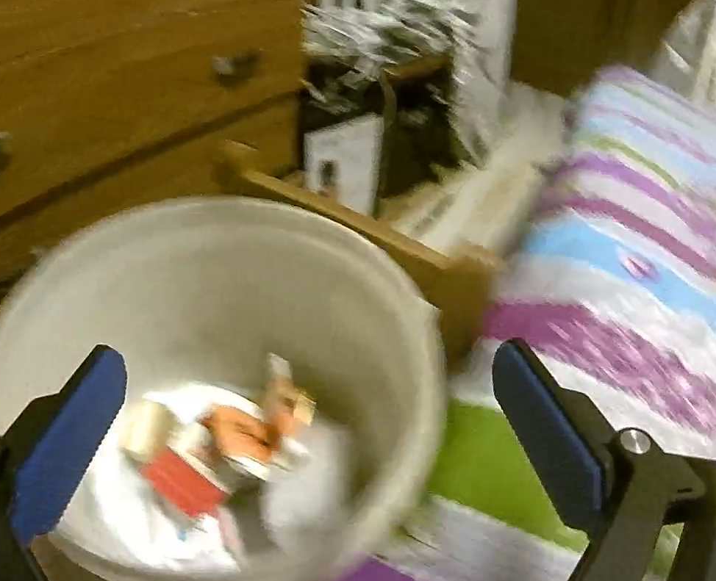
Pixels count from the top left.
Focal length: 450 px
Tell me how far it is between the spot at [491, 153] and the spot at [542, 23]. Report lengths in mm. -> 1258
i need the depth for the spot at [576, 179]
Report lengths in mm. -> 468
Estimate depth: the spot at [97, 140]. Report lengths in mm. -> 505
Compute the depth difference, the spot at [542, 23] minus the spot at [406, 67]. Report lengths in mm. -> 1092
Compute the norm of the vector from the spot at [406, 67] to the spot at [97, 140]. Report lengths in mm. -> 772
